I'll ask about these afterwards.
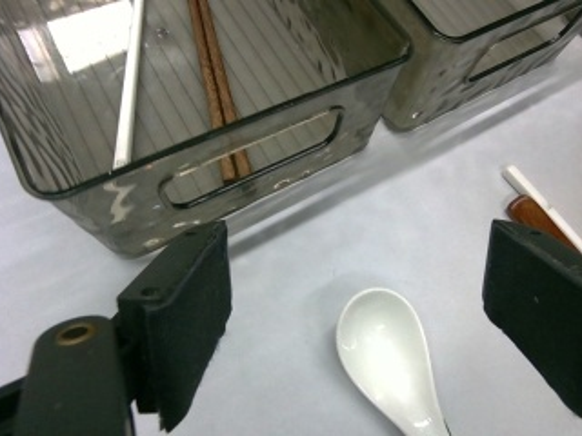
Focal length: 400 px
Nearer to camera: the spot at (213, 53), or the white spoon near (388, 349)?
the white spoon near (388, 349)
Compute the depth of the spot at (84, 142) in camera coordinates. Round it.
9 inches
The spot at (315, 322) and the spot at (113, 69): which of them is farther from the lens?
the spot at (113, 69)
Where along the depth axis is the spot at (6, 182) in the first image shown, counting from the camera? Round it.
8 inches
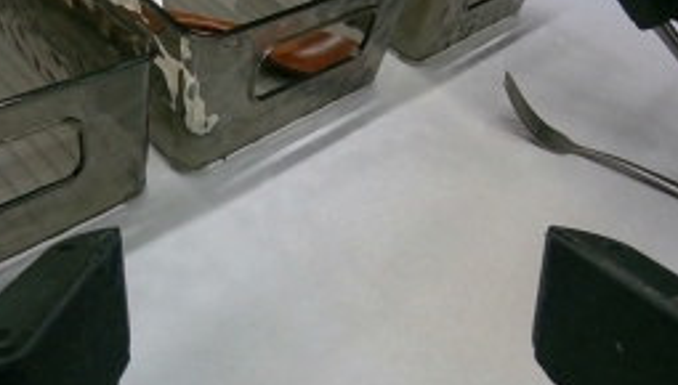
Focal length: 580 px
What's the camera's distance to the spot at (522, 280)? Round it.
11 inches
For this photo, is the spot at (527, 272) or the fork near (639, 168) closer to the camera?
the spot at (527, 272)
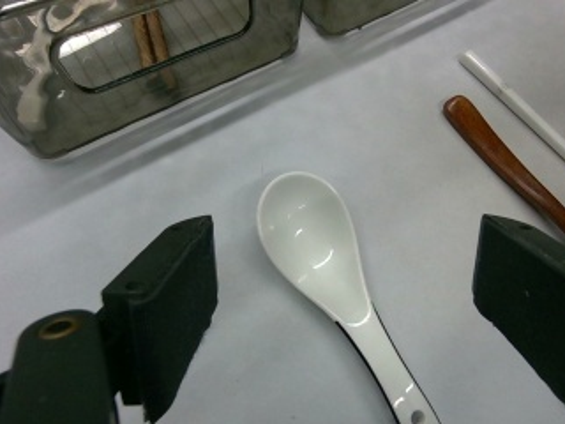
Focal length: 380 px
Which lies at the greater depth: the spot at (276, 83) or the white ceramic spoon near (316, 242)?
the spot at (276, 83)
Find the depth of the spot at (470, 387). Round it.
6 inches
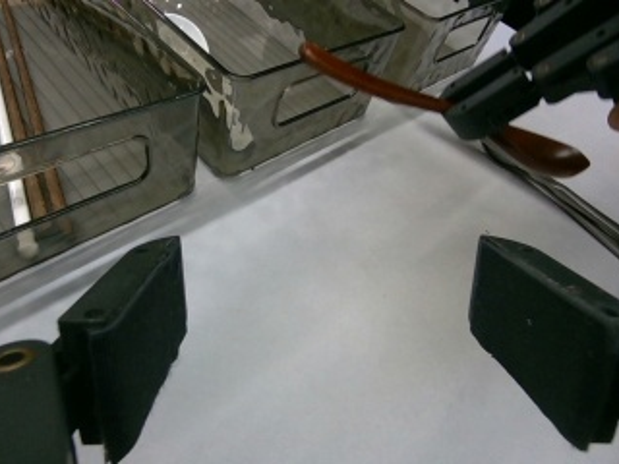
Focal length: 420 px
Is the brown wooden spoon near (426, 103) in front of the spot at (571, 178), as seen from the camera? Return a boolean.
true
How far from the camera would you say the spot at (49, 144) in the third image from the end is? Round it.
10 inches
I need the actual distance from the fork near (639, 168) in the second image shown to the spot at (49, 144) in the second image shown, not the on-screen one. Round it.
13 inches
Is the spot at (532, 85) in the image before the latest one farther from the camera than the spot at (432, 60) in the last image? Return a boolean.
false
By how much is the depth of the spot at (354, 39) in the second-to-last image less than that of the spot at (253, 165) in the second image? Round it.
2 inches
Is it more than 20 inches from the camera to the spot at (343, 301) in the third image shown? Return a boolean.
false
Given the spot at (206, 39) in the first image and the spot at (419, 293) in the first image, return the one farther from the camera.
the spot at (206, 39) in the first image
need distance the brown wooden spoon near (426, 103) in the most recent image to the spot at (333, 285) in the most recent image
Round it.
4 inches
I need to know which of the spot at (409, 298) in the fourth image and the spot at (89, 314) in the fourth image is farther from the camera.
the spot at (409, 298) in the fourth image
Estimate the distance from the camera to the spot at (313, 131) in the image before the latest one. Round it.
8 inches
